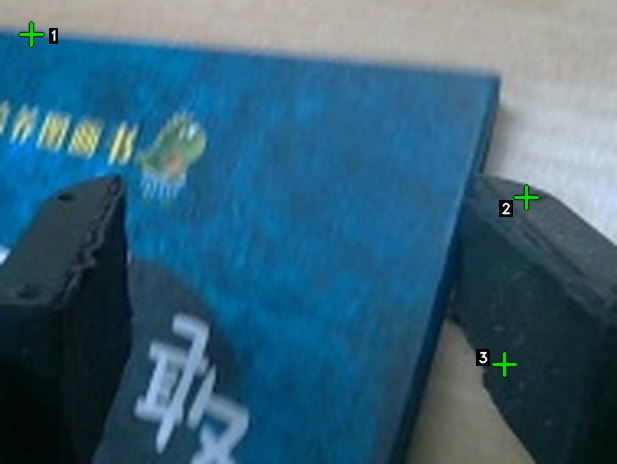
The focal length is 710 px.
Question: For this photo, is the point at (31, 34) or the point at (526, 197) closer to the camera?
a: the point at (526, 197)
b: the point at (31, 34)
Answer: a

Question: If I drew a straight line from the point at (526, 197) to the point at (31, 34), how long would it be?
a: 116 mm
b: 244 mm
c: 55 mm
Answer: a

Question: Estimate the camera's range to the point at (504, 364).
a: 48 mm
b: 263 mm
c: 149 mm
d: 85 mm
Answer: d

